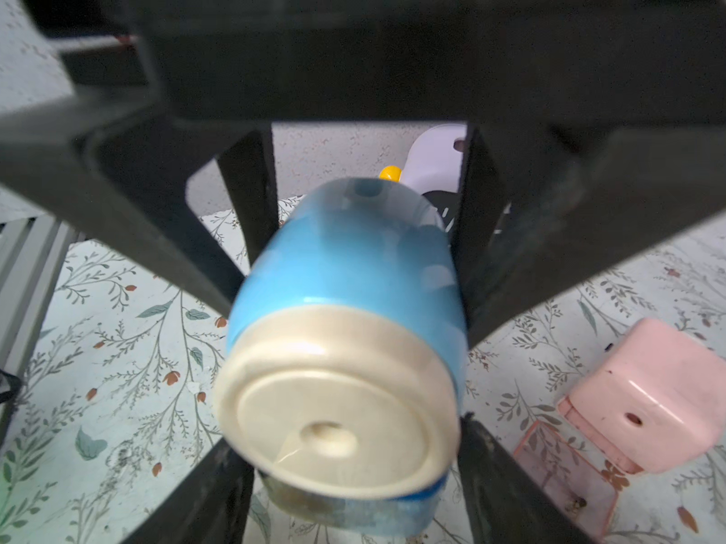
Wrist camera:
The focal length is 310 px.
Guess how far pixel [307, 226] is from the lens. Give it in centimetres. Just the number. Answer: 7.0
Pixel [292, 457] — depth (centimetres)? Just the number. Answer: 6.3
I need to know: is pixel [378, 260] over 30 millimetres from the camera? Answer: yes
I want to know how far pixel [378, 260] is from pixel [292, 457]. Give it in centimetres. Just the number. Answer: 4.2
